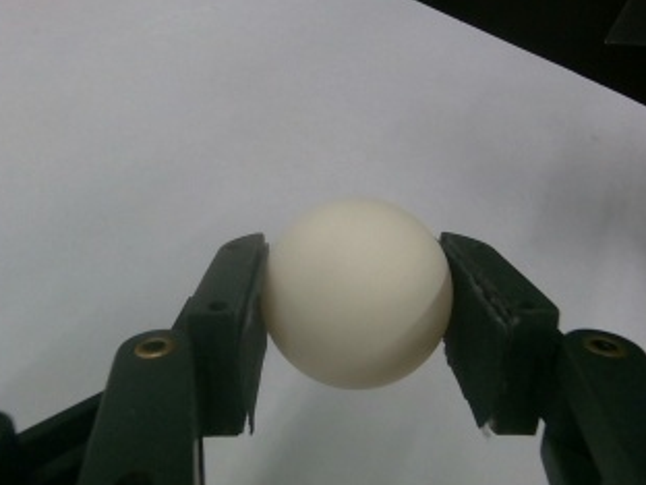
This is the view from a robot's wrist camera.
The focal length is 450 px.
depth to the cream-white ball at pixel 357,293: 0.070 metres
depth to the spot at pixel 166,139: 0.229 metres
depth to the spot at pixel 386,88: 0.304 metres
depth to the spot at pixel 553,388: 0.064 metres
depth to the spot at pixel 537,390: 0.066 metres
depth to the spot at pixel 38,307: 0.161 metres
